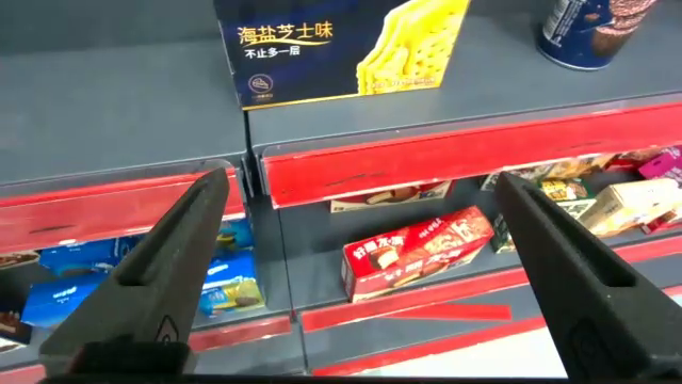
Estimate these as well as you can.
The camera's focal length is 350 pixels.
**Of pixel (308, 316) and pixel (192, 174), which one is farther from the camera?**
Pixel (308, 316).

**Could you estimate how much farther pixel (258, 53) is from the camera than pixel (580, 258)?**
Approx. 12.2 cm.

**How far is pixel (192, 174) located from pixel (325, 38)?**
Approx. 11.5 cm.

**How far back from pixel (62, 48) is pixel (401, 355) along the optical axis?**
Approx. 54.9 cm.

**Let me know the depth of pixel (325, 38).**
Approx. 20.4 cm.

